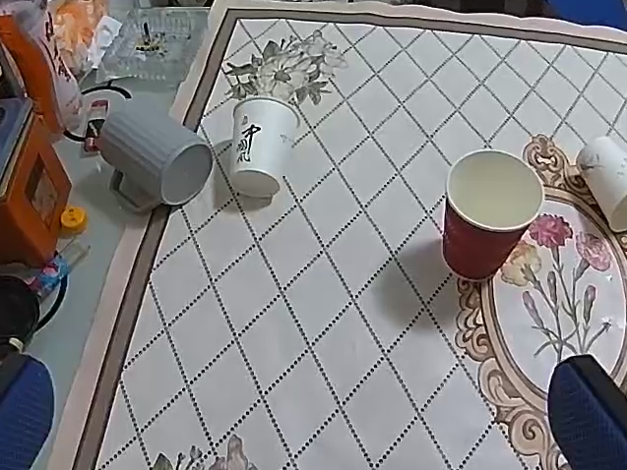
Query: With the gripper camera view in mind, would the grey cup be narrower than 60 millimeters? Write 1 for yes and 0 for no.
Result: 0
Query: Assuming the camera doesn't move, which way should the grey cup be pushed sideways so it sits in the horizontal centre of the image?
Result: right
